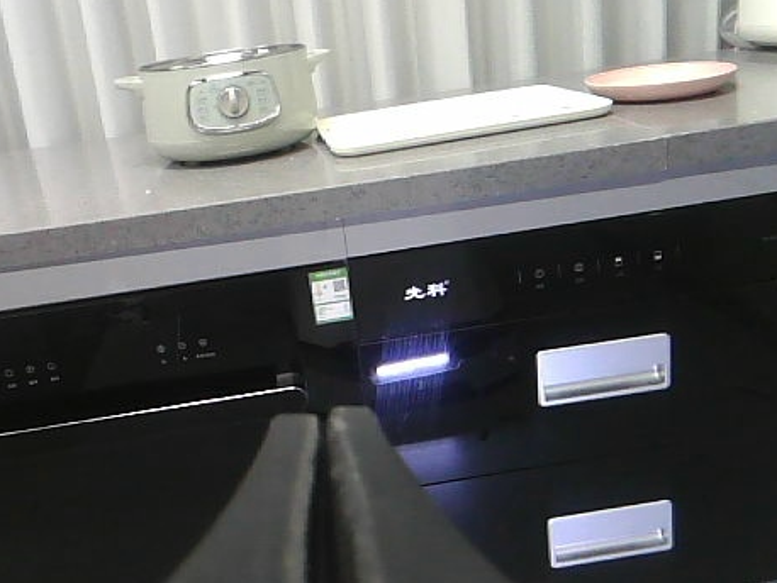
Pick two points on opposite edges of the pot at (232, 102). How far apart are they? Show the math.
Physical size ≈ 23.0 cm
Opposite edges: (145, 119), (313, 88)
Size in pixels = sqrt((313 - 145)^2 + (119 - 88)^2) = 171 px
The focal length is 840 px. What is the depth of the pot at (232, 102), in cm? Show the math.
Depth = focal length * physical size / size in pixels = 840 * 23.0 / 171 = 113.0 cm
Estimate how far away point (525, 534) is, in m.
1.091
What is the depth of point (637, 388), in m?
1.037
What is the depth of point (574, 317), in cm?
100.2
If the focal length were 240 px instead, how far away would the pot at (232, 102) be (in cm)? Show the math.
Depth = focal length * physical size / size in pixels = 240 * 23.0 / 171 = 32.3 cm
